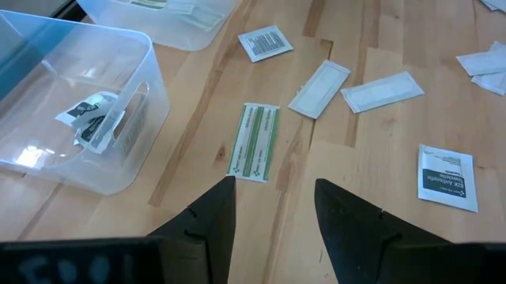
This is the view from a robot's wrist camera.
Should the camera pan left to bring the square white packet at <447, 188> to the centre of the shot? no
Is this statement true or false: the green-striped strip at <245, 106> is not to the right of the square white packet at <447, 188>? true
